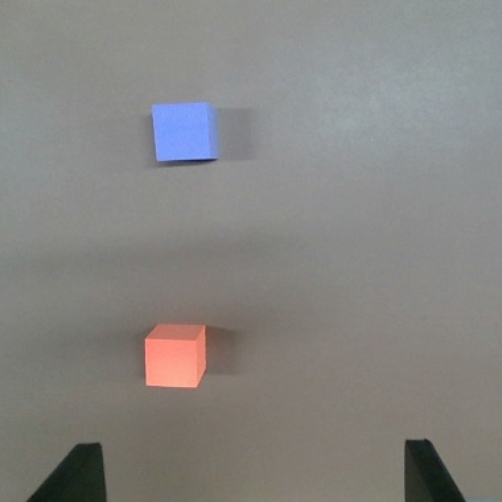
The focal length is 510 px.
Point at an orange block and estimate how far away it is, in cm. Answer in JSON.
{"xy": [175, 348], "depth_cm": 60.1}
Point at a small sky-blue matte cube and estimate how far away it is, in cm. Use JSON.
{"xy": [184, 126], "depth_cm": 54.8}
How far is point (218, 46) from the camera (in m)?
0.59
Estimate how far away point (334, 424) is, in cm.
68.8
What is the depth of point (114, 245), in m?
0.64
